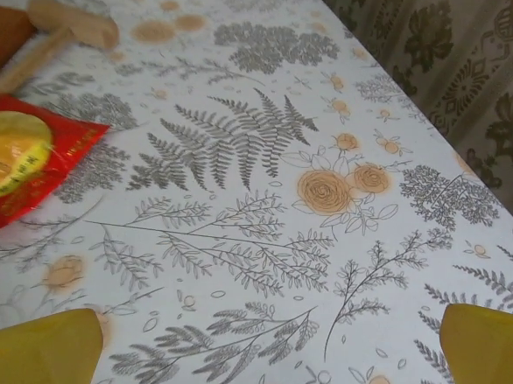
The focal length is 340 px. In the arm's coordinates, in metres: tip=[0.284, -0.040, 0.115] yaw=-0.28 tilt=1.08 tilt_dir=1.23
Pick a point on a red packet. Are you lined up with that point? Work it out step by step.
Red packet: at (74, 137)
Going straight down, the gripper lands at: (248, 383)
Gap right in the picture ≈ -0.124 m
Gap up in the picture ≈ 0.146 m
Picture right, in the arm's axes = (cos(yaw), sin(yaw)) = (cos(-0.28), sin(-0.28)) = (0.961, -0.276)
Picture up, in the arm's axes = (-sin(yaw), cos(yaw)) = (0.276, 0.961)
Move = gap right · picture right + gap up · picture up = -0.124 · (0.961, -0.276) + 0.146 · (0.276, 0.961) = (-0.079, 0.175) m
Goal = tip + move = (0.284, -0.040) + (-0.079, 0.175) = (0.205, 0.135) m
Length of the move = √((-0.079)² + 0.175²) = 0.192 m
Lined up (within 0.02 m)? 0.192 ≥ 0.02, so no
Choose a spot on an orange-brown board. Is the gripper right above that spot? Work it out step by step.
Orange-brown board: at (8, 28)
Going straight down, the gripper lands at: (248, 383)
Gap right in the picture ≈ -0.210 m
Gap up in the picture ≈ 0.258 m
Picture right, in the arm's axes = (cos(yaw), sin(yaw)) = (cos(-0.28), sin(-0.28)) = (0.961, -0.276)
Picture up, in the arm's axes = (-sin(yaw), cos(yaw)) = (0.276, 0.961)
Move = gap right · picture right + gap up · picture up = -0.210 · (0.961, -0.276) + 0.258 · (0.276, 0.961) = (-0.131, 0.306) m
Goal = tip + move = (0.284, -0.040) + (-0.131, 0.306) = (0.153, 0.266) m
Length of the move = √((-0.131)² + 0.306²) = 0.333 m
Lined up (within 0.02 m)? 0.333 ≥ 0.02, so no
